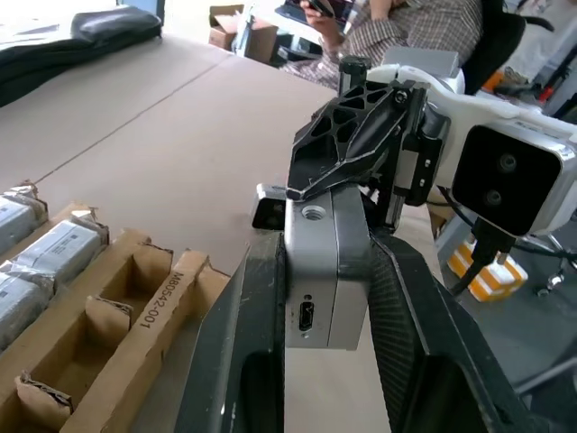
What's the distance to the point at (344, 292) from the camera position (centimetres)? 8.9 centimeters
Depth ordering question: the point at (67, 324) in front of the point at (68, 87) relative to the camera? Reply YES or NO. YES
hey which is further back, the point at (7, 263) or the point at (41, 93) The point at (41, 93)
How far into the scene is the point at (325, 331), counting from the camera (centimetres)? 9.8 centimeters
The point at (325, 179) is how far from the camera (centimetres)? 11.1 centimeters
